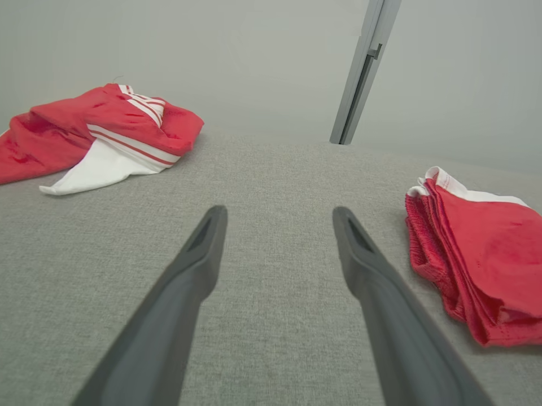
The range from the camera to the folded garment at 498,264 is 21.1 centimeters.
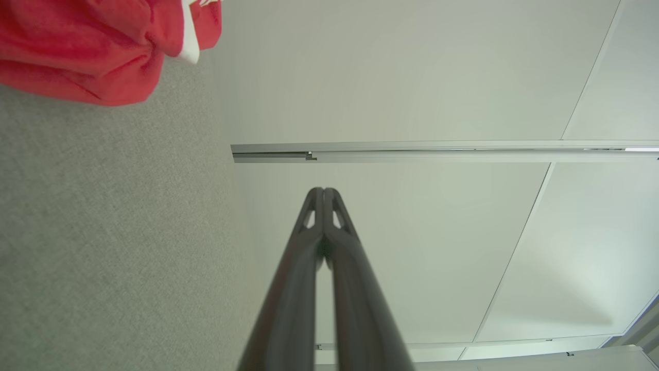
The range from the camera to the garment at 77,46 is 10.5 centimeters.
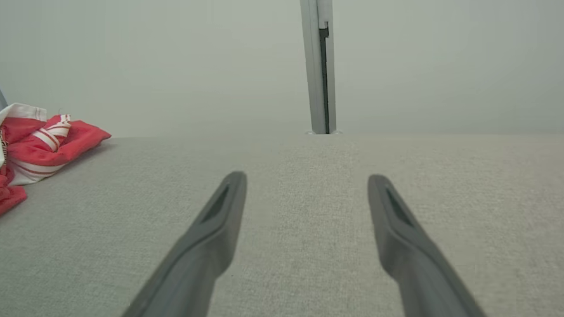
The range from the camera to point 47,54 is 89.5 centimeters.
